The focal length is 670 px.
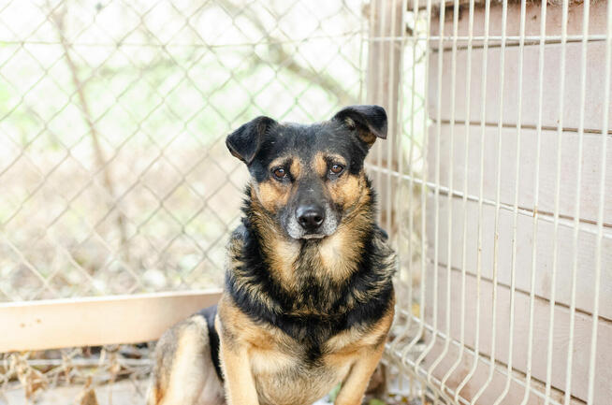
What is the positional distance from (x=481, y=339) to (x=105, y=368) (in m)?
1.87

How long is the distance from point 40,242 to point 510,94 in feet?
9.30

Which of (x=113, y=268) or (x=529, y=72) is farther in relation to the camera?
(x=113, y=268)

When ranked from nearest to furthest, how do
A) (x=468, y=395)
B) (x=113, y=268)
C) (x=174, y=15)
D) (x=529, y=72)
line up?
1. (x=529, y=72)
2. (x=468, y=395)
3. (x=174, y=15)
4. (x=113, y=268)

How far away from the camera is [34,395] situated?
10.6 ft

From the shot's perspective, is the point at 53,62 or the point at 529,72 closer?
the point at 529,72

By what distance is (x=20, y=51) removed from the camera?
3.25m

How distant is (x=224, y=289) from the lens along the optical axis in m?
2.61

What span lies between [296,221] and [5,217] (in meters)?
2.14

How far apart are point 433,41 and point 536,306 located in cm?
123

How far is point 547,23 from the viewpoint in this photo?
2375 mm

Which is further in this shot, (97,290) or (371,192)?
(97,290)

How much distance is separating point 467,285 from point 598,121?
3.26 feet

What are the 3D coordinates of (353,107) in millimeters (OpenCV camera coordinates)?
(180, -365, 2555)

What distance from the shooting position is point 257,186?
257cm

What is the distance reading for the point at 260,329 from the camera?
2.43 metres

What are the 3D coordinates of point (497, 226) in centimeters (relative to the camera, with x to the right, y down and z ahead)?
(66, 8, 231)

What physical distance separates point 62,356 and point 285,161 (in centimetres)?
185

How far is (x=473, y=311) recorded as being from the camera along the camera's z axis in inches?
114

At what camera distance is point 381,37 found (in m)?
3.15

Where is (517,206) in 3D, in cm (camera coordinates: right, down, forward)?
(75, 1, 237)

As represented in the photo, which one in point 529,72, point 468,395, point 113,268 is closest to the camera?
point 529,72

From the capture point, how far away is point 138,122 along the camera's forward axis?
3.35m
